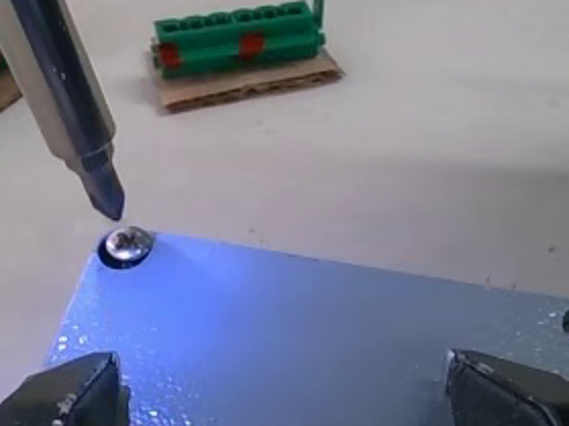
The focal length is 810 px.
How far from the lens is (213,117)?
0.23 meters

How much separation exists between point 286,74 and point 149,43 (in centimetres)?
4.7

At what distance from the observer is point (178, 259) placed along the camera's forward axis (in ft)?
0.39

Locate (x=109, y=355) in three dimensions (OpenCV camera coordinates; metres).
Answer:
(-0.021, 0.017, 0.092)

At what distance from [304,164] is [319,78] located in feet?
0.11

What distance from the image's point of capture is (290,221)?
0.20 m

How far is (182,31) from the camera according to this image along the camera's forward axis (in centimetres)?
22.7

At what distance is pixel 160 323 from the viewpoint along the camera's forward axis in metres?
0.11

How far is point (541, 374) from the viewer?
0.09 meters

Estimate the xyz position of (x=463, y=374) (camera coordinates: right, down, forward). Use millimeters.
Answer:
(21, 19, 96)

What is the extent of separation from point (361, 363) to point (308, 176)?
111 millimetres

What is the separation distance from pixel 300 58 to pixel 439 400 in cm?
15.4

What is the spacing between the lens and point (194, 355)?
0.350 feet

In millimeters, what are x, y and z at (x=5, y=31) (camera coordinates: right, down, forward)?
(-33, -22, 96)

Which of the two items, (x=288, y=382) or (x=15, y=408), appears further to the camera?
(x=288, y=382)

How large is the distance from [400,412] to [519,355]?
0.059 feet

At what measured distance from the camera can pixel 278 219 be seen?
203 mm

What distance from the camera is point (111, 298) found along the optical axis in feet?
0.37
